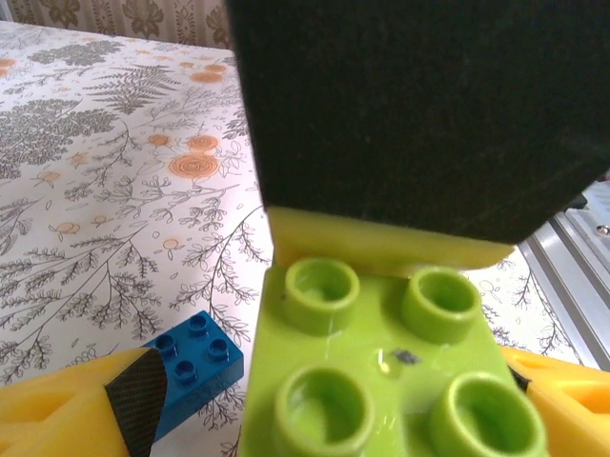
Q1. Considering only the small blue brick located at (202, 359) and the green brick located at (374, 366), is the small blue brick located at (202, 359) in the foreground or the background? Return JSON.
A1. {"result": "the background"}

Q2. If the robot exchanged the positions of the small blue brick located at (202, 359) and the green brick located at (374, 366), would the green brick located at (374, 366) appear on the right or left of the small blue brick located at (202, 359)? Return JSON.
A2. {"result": "left"}

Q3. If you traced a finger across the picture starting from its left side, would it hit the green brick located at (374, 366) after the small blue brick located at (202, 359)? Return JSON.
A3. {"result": "yes"}

